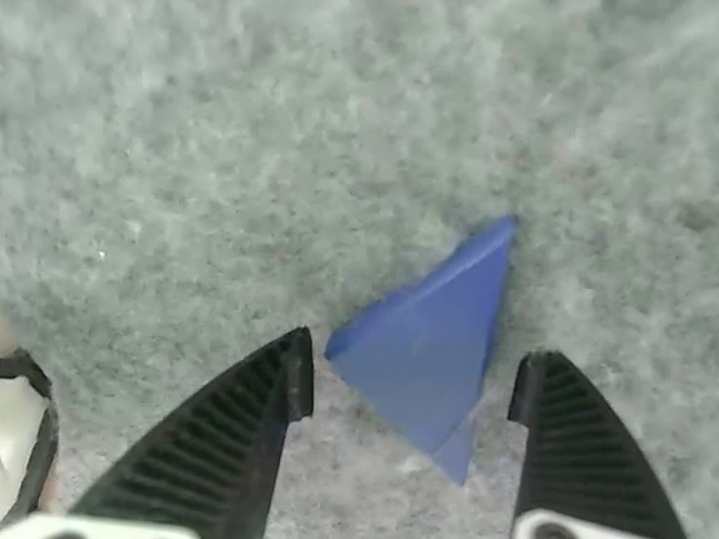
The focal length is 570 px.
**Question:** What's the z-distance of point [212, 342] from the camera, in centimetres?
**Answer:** 13.2 cm

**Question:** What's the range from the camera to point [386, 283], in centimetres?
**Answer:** 12.2 cm

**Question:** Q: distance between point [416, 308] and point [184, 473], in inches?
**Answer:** 2.1 in

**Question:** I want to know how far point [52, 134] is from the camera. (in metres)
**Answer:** 0.110 m

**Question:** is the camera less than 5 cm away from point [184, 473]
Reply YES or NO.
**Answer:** NO

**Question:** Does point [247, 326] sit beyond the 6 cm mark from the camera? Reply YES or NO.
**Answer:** YES

